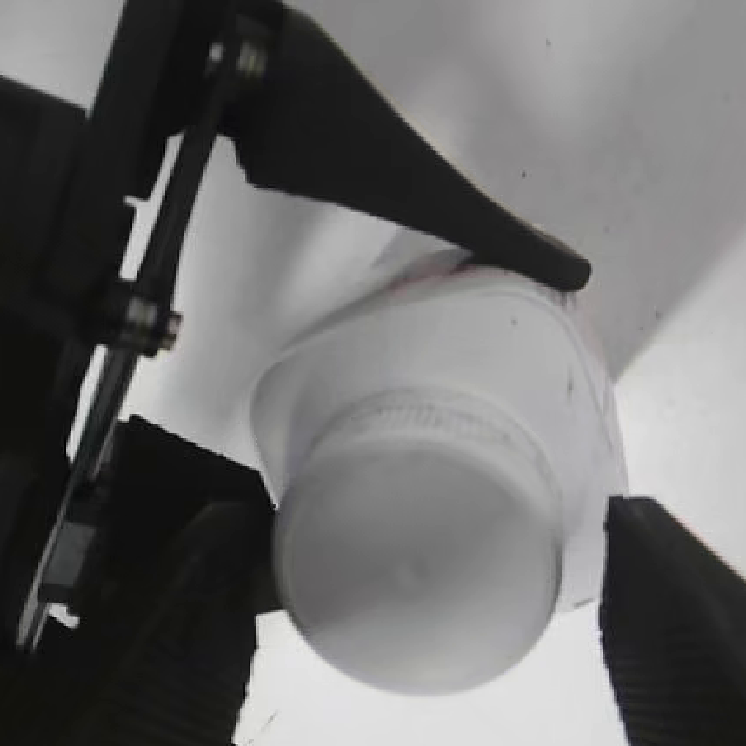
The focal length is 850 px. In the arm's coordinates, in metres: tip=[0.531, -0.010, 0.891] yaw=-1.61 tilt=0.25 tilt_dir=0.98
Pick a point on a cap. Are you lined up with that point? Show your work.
Cap: at (419, 583)
Spot straight below the gripper: (430, 564)
Error right in the image ≈ 0.000 m
Error up in the image ≈ 0.001 m
Image right, in the arm's axes = (cos(yaw), sin(yaw)) = (cos(-1.61), sin(-1.61)) = (-0.039, -0.999)
Image up, in the arm's axes = (-sin(yaw), cos(yaw)) = (0.999, -0.039)
Move = error right × image right + error up × image up = 0.000 × (-0.039, -0.999) + 0.001 × (0.999, -0.039) = (0.001, 0.000) m
Target = tip + move = (0.531, -0.010) + (0.001, 0.000) = (0.532, -0.010) m
Length of the move = √(0.001² + 0.000²) = 0.001 m
Lined up (within 0.02 m)? 0.001 < 0.02, so yes
